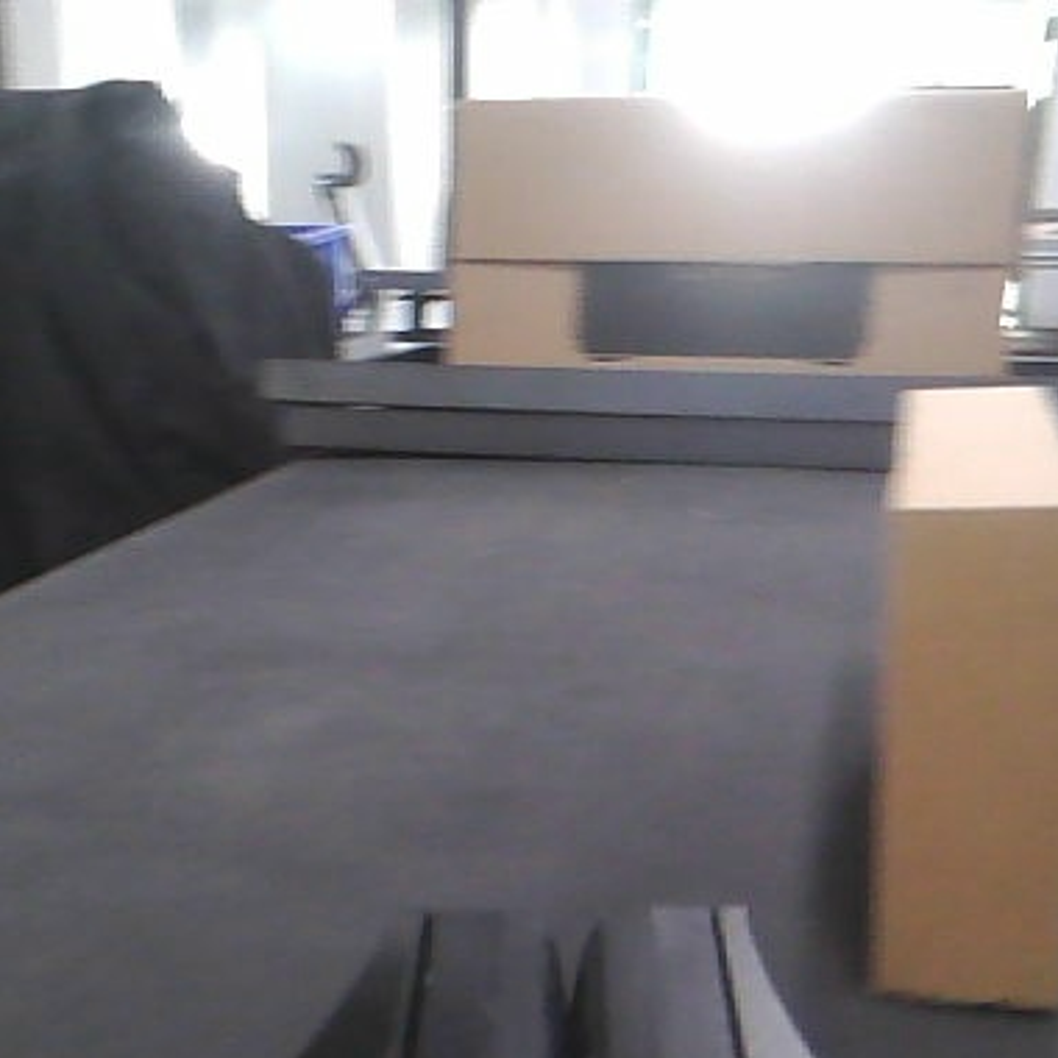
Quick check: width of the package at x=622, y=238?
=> 174 millimetres
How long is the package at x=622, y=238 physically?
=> 445 millimetres
